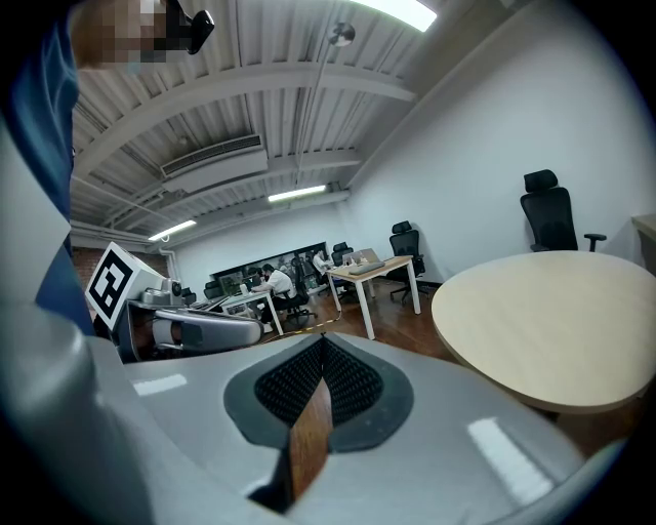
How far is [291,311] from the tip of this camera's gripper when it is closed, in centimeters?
252.9

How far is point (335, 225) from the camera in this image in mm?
4094

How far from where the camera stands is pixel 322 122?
173.3cm

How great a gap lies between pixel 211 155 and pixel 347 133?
202.8 centimetres

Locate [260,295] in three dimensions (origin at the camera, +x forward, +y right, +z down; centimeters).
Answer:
(199.3, -89.7, 54.1)

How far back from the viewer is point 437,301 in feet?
1.732

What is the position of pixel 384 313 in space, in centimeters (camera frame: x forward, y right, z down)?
(189.2, 78.5, 75.2)

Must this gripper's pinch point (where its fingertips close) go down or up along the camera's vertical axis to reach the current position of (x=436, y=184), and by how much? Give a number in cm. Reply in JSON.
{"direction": "up", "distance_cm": 97.3}

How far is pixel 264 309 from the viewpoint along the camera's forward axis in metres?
2.207

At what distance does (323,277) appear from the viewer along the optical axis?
10.929ft

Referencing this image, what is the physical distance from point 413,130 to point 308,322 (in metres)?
3.156

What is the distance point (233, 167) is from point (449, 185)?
270.9 cm

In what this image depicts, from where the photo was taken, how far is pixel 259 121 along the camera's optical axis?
1.434 meters

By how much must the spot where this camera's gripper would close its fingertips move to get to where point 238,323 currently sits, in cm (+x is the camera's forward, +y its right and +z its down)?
(2.0, -7.5, 1.0)

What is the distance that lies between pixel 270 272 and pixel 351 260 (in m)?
1.252

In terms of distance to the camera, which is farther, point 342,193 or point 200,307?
point 342,193

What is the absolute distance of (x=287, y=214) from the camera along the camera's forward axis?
3.813 m

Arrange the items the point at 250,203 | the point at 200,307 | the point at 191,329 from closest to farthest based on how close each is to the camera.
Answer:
the point at 191,329 → the point at 200,307 → the point at 250,203

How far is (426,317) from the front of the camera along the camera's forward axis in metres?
1.458

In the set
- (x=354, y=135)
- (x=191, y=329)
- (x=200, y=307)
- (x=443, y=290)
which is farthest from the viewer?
(x=354, y=135)

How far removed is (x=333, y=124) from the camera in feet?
5.987

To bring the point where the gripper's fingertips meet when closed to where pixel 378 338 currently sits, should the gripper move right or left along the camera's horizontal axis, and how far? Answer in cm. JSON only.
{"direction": "right", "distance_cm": 55.2}

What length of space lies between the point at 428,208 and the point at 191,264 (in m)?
5.225

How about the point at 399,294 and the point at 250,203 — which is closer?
the point at 399,294

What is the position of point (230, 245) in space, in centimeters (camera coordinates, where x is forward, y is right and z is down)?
(352.4, -242.8, -28.3)

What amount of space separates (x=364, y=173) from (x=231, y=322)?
3.377m

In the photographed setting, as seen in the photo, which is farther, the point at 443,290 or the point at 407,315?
the point at 407,315
